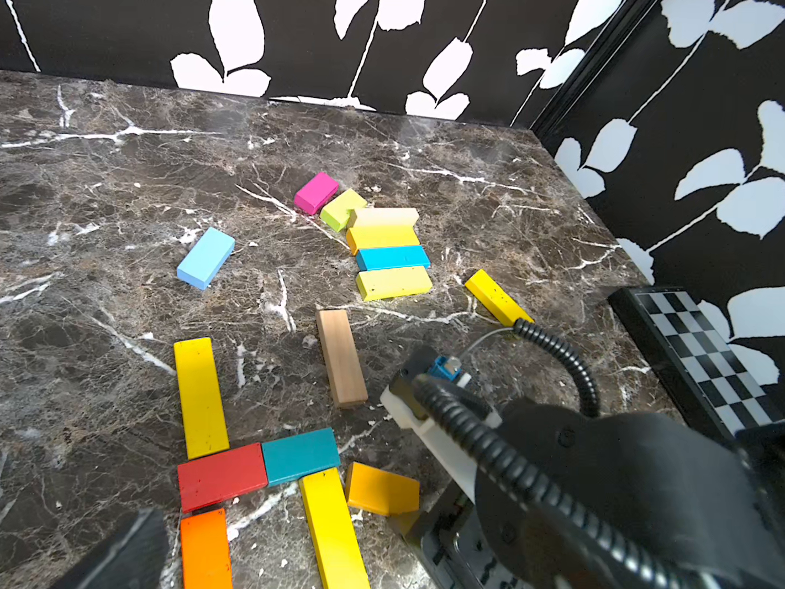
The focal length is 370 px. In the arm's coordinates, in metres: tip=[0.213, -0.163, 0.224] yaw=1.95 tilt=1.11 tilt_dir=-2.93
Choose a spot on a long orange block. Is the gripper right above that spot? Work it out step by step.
Long orange block: pixel (209, 581)
Going straight down, the gripper lands at: (246, 567)
Offset right in the image ≈ -0.025 m
Offset up in the image ≈ -0.007 m
Image right, in the arm's axes = (cos(yaw), sin(yaw)) = (cos(1.95), sin(1.95)) = (-0.370, 0.929)
Image up, in the arm's axes = (-sin(yaw), cos(yaw)) = (-0.929, -0.370)
Move = offset right × image right + offset up × image up = -0.025 × (-0.370, 0.929) + (-0.007) × (-0.929, -0.370) = (0.016, -0.021) m
Target = tip + move = (0.213, -0.163) + (0.016, -0.021) = (0.229, -0.184) m
Length of the move = √(0.016² + (-0.021)²) = 0.026 m
Lined up (within 0.02 m)? 0.026 ≥ 0.02, so no
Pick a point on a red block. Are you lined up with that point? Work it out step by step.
Red block: pixel (220, 476)
Going straight down, the gripper lands at: (246, 567)
Offset right in the image ≈ -0.028 m
Offset up in the image ≈ 0.051 m
Image right, in the arm's axes = (cos(yaw), sin(yaw)) = (cos(1.95), sin(1.95)) = (-0.370, 0.929)
Image up, in the arm's axes = (-sin(yaw), cos(yaw)) = (-0.929, -0.370)
Move = offset right × image right + offset up × image up = -0.028 × (-0.370, 0.929) + 0.051 × (-0.929, -0.370) = (-0.037, -0.045) m
Target = tip + move = (0.213, -0.163) + (-0.037, -0.045) = (0.176, -0.208) m
Length of the move = √((-0.037)² + (-0.045)²) = 0.058 m
Lined up (within 0.02 m)? 0.058 ≥ 0.02, so no
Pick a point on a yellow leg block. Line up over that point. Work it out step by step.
Yellow leg block: pixel (336, 545)
Going straight down, the gripper lands at: (246, 567)
Offset right in the image ≈ 0.061 m
Offset up in the image ≈ 0.012 m
Image right, in the arm's axes = (cos(yaw), sin(yaw)) = (cos(1.95), sin(1.95)) = (-0.370, 0.929)
Image up, in the arm's axes = (-sin(yaw), cos(yaw)) = (-0.929, -0.370)
Move = offset right × image right + offset up × image up = 0.061 × (-0.370, 0.929) + 0.012 × (-0.929, -0.370) = (-0.034, 0.052) m
Target = tip + move = (0.213, -0.163) + (-0.034, 0.052) = (0.179, -0.111) m
Length of the move = √((-0.034)² + 0.052²) = 0.062 m
Lined up to begin with (within 0.02 m)? 0.062 ≥ 0.02, so no
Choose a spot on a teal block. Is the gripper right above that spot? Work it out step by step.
Teal block: pixel (300, 454)
Going straight down, the gripper lands at: (246, 567)
Offset right in the image ≈ 0.030 m
Offset up in the image ≈ 0.071 m
Image right, in the arm's axes = (cos(yaw), sin(yaw)) = (cos(1.95), sin(1.95)) = (-0.370, 0.929)
Image up, in the arm's axes = (-sin(yaw), cos(yaw)) = (-0.929, -0.370)
Move = offset right × image right + offset up × image up = 0.030 × (-0.370, 0.929) + 0.071 × (-0.929, -0.370) = (-0.077, 0.002) m
Target = tip + move = (0.213, -0.163) + (-0.077, 0.002) = (0.136, -0.161) m
Length of the move = √((-0.077)² + 0.002²) = 0.077 m
Lined up (within 0.02 m)? 0.077 ≥ 0.02, so no
